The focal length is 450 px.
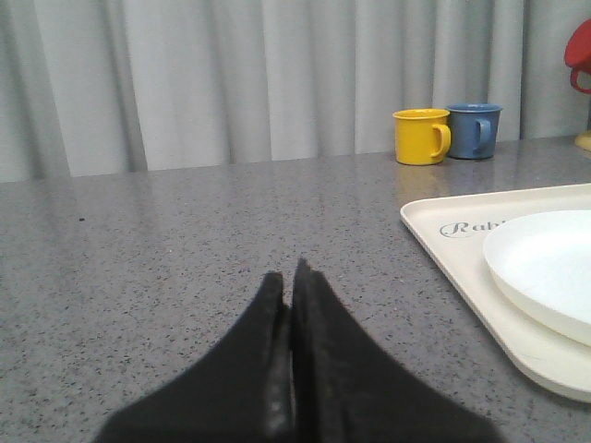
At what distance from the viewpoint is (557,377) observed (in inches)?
8.93

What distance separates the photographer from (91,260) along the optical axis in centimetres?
40.7

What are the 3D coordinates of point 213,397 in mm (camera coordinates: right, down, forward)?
(-11, 27, 63)

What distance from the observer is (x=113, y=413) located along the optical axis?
22.8 cm

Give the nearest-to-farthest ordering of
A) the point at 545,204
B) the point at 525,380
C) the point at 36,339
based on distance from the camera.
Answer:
the point at 525,380, the point at 36,339, the point at 545,204

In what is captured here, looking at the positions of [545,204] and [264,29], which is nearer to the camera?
[545,204]

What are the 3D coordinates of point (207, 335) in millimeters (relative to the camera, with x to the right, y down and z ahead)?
(-56, 84, 285)

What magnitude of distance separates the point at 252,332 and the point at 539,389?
0.647ft

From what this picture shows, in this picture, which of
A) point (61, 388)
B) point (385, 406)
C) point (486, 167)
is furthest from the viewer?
point (486, 167)

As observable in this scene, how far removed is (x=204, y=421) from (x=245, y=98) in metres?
0.670

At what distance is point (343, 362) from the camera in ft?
0.243

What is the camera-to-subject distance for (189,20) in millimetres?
648

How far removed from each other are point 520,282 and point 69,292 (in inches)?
13.00

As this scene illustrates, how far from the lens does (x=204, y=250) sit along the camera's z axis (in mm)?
407

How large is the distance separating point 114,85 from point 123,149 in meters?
0.096

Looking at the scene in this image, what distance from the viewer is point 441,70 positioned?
69.5 centimetres

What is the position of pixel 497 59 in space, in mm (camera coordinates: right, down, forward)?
(308, -217, 700)

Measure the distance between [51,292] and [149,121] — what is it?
386 millimetres

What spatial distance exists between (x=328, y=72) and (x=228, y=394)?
0.668m

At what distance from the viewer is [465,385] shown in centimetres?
22.8

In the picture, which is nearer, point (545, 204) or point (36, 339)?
point (36, 339)

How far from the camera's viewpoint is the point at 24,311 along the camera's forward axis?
331 millimetres

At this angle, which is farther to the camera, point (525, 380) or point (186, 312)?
point (186, 312)
